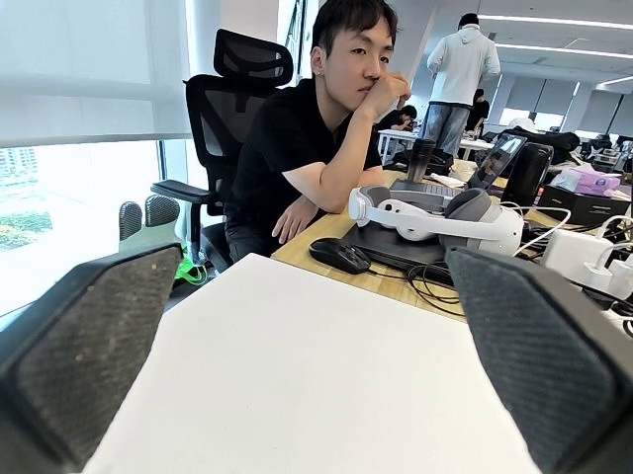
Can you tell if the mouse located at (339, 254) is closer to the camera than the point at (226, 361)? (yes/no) no
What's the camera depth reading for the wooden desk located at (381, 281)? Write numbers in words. four hundred sixty-three millimetres
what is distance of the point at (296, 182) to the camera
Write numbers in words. seven hundred thirty-eight millimetres
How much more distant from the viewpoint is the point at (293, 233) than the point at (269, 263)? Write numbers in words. three hundred sixty-seven millimetres
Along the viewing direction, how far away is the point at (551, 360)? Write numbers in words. fifty-four millimetres
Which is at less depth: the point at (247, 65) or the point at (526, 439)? the point at (526, 439)
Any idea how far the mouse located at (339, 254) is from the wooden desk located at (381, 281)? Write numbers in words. seventy-eight millimetres
